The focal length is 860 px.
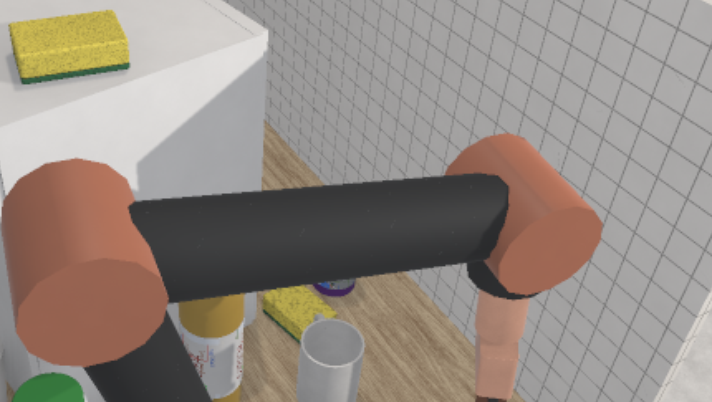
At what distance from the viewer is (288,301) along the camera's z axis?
117.9 centimetres

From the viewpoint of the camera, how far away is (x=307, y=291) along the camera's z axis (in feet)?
3.930

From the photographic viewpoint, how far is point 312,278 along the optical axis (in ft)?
2.147

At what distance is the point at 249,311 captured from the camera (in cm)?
116.6

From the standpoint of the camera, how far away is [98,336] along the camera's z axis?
1.842 ft

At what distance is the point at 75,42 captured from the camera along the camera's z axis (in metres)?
0.792

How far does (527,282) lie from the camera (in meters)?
0.762

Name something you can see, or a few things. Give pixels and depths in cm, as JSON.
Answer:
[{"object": "sponge", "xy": [295, 310], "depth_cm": 116.9}]

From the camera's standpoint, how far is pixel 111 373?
616 mm
